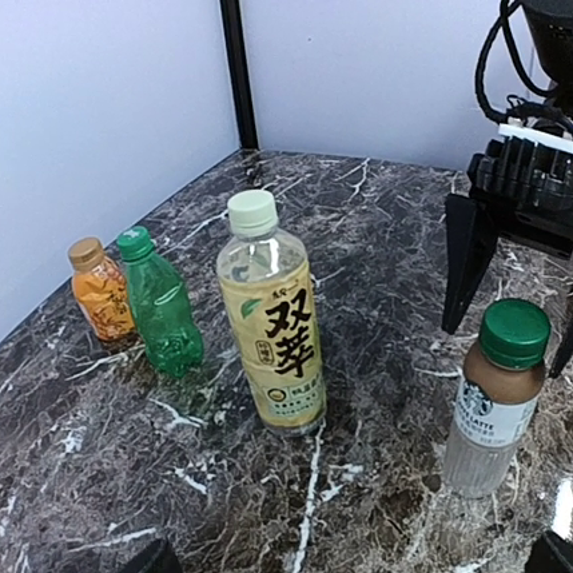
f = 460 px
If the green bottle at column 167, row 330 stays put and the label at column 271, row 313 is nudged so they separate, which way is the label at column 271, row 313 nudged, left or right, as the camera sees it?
right

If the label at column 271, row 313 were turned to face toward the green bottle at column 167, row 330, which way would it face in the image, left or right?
left

